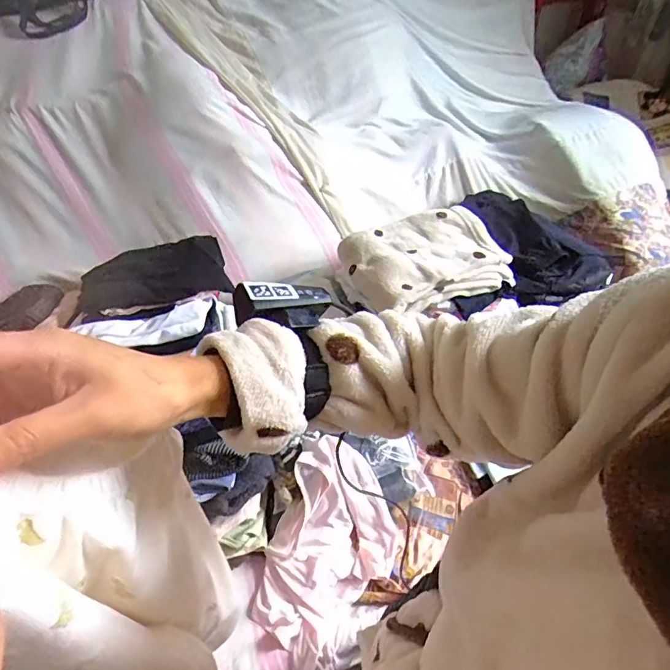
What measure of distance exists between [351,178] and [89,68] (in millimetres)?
699

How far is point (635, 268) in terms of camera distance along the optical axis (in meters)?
1.41

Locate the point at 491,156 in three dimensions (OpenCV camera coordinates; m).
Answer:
(0.651, -0.740, 1.946)

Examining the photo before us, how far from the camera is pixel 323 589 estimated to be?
0.86 meters

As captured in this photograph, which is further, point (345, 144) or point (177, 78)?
point (345, 144)

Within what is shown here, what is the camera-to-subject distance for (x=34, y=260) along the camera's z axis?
3.321 feet

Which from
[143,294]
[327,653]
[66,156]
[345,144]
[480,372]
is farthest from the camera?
[345,144]

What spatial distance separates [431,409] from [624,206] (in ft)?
5.03

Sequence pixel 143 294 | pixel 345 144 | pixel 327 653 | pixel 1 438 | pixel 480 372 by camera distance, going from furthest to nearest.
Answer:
pixel 345 144 > pixel 143 294 > pixel 327 653 > pixel 480 372 > pixel 1 438

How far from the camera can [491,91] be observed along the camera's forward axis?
7.956 feet

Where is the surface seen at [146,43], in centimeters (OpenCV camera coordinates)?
(-42.5, -66.0, 106.1)

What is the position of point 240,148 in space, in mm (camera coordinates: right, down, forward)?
(-213, -420, 1054)

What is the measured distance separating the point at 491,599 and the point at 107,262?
1.01 metres

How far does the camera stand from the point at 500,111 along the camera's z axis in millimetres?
2291

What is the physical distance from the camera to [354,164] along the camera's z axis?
54.72 inches

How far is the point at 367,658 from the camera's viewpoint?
46.9cm

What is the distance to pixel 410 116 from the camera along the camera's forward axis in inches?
65.35

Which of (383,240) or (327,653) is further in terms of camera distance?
(383,240)

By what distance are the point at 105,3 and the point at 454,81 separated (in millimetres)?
1469

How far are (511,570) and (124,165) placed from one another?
3.458 ft

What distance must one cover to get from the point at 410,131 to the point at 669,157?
105.8 cm

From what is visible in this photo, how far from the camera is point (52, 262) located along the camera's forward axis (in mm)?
1021
